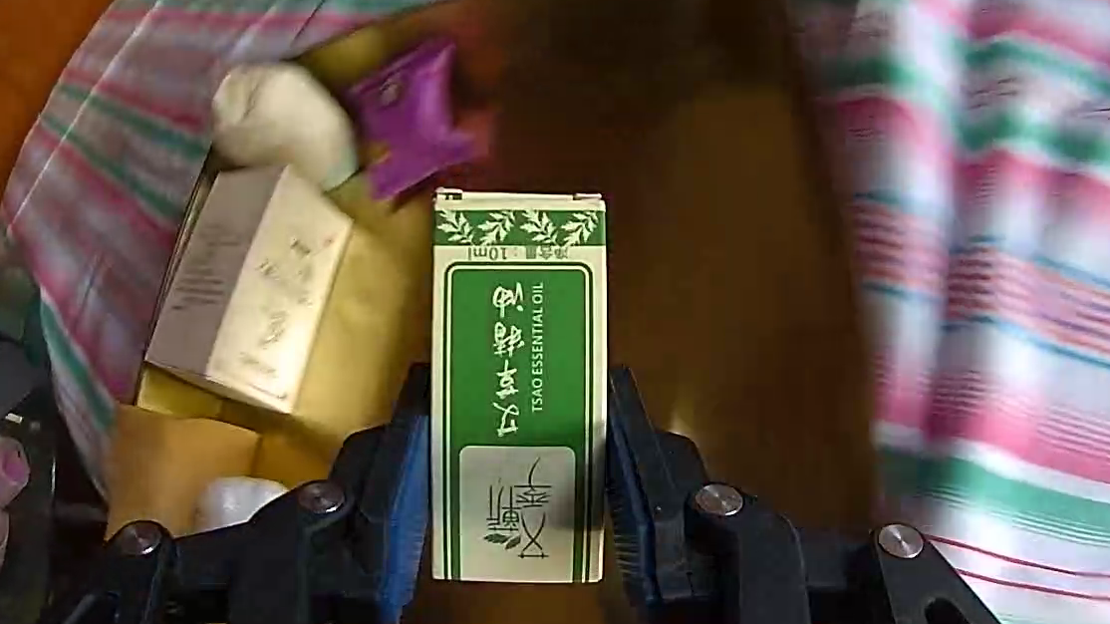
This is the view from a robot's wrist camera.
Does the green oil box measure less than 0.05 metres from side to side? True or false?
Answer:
True.
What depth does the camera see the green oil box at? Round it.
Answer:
About 0.10 metres.
